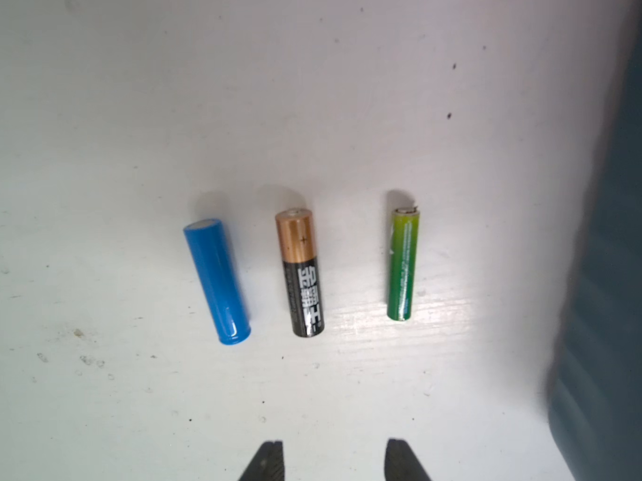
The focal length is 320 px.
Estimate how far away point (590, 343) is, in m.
0.11
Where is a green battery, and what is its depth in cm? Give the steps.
Pixel: (406, 215)
Edges: (397, 320), (406, 207)
Size in pixels = √((406 − 397)² + (320 − 207)²) = 113 px
Physical size ≈ 4.3 cm
Distance from the camera = focal length × physical size / size in pixels = 320 × 4.3 / 113 = 12.2 cm
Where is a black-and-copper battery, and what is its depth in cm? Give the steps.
Pixel: (296, 219)
Edges: (293, 209), (307, 337)
Size in pixels = √((307 − 293)² + (337 − 209)²) = 129 px
Physical size ≈ 4.9 cm
Distance from the camera = focal length × physical size / size in pixels = 320 × 4.9 / 129 = 12.2 cm
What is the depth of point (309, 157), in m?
0.11
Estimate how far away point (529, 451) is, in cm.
17.1
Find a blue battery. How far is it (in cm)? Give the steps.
Pixel: (206, 237)
Edges: (200, 221), (240, 341)
Size in pixels = √((240 − 200)² + (341 − 221)²) = 126 px
Physical size ≈ 4.8 cm
Distance from the camera = focal length × physical size / size in pixels = 320 × 4.8 / 126 = 12.2 cm
